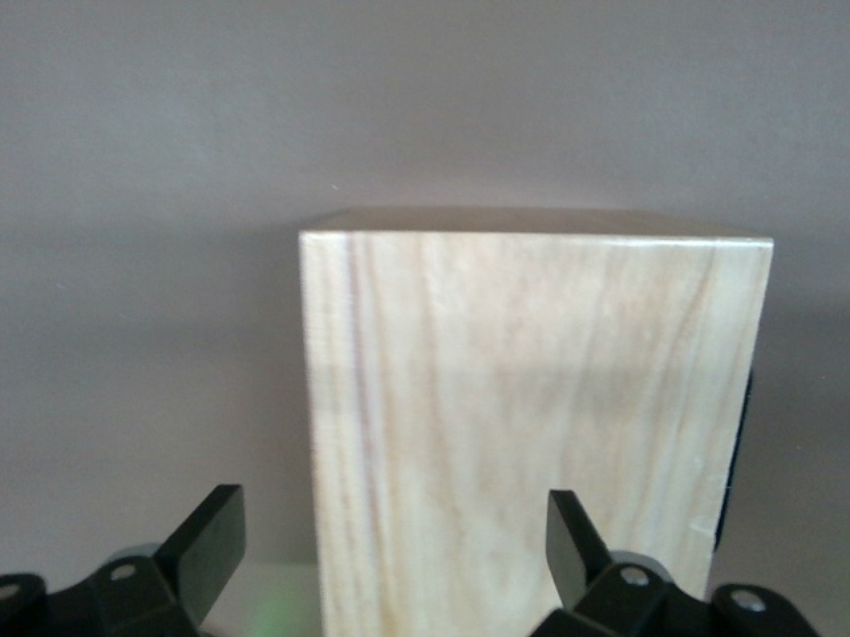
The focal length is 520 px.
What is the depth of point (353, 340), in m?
0.297
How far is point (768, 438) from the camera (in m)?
0.535
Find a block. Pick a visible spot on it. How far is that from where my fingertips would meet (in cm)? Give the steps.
Where the fingertips would meet: at (396, 518), depth ≈ 16.4 cm
Block: at (502, 357), depth ≈ 29.8 cm
Forward = object depth - fingertip depth = 29.8 - 16.4 = 13.4 cm
Right of the fingertips ≈ 5.3 cm
Down from the fingertips ≈ -4.3 cm
Total distance = sqrt(forward^2 + right^2 + down^2) = sqrt(13.4^2 + 5.3^2 + (-4.3)^2) = 15.0 cm
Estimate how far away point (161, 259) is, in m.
0.504
